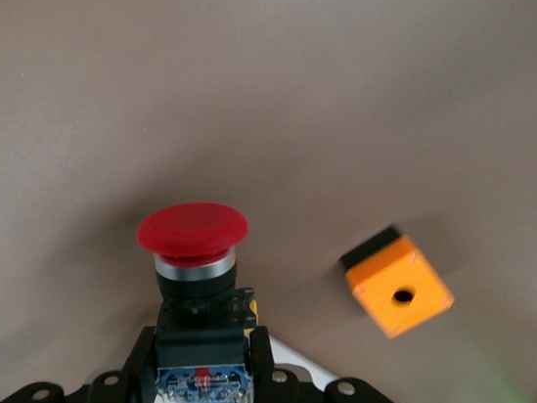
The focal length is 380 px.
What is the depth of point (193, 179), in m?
0.41
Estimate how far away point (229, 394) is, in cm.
14.1
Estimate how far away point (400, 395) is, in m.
0.51
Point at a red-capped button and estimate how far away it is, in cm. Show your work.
Pixel: (193, 235)
Edges: (137, 234), (246, 234)
Span in pixels = 246 - 137 = 109 px
Actual span: about 3.7 cm
Distance from the camera = focal length * actual span / span in pixels = 380 * 3.7 / 109 = 12.9 cm
